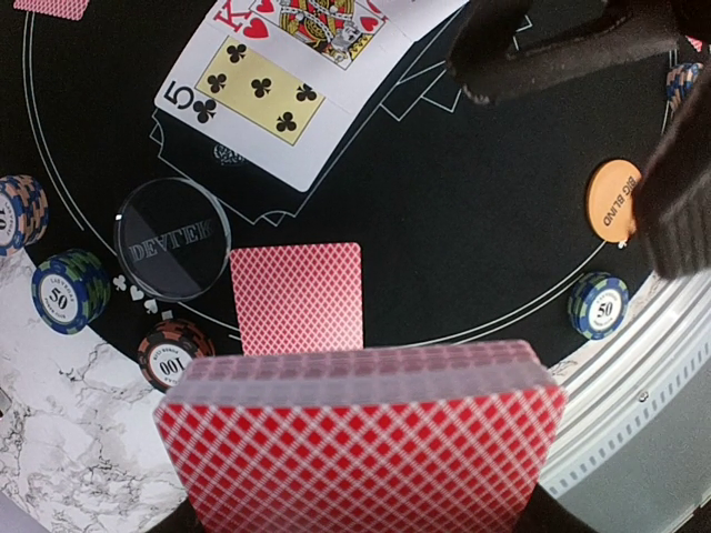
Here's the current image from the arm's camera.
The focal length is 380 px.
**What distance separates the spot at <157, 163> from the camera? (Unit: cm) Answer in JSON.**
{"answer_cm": 15.6}

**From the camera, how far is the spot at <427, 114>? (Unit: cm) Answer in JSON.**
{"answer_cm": 16.2}

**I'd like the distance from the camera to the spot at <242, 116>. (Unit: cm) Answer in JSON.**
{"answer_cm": 15.4}

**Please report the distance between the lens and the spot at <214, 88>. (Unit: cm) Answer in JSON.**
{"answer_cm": 14.8}

